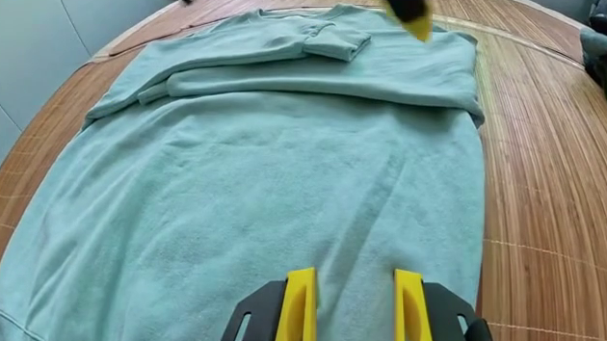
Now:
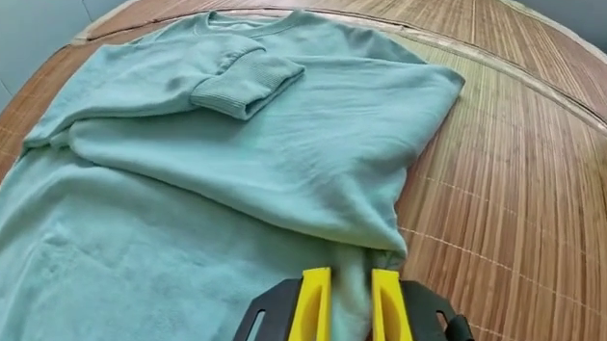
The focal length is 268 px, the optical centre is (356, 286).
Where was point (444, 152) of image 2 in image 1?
[482, 78]
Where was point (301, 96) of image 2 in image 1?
[376, 51]
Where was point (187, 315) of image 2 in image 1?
[359, 153]
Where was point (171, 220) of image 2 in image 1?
[320, 109]
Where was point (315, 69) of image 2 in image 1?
[376, 37]
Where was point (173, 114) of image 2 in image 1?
[286, 59]
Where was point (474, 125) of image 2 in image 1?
[493, 65]
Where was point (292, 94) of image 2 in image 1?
[370, 50]
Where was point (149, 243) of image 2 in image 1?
[304, 123]
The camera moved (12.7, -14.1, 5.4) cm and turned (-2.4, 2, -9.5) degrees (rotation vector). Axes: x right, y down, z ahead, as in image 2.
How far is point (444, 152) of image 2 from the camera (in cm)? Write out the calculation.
In image 1: (482, 78)
Lens distortion: too large to triangulate
Estimated depth ~ 21.9 cm
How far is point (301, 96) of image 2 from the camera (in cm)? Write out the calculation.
In image 1: (376, 51)
Lens distortion: too large to triangulate
Estimated depth ~ 21.9 cm
